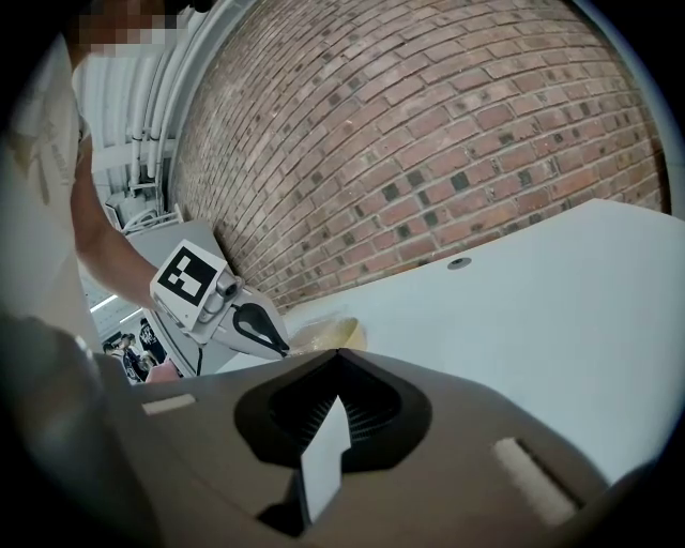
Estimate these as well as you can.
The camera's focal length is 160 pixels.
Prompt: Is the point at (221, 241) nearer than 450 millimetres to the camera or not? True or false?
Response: false

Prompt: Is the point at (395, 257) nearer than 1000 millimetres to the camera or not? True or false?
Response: true

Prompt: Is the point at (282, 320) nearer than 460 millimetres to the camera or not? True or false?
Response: true

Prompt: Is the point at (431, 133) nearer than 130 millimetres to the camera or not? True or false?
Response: false

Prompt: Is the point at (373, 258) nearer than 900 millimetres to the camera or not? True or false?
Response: true

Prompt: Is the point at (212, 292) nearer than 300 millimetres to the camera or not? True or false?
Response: true

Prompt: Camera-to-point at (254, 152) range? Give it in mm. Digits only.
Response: 555

